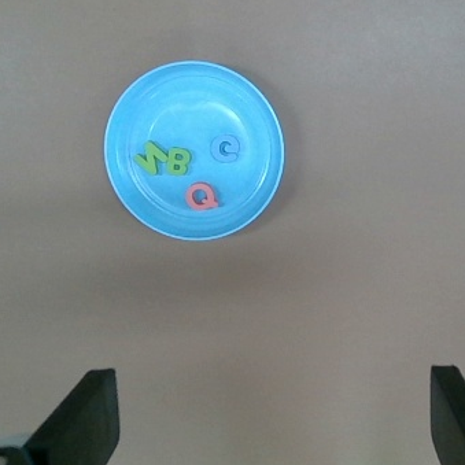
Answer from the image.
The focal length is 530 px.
width of the blue plate in scene (cm)	20
measured depth of the blue plate (cm)	60
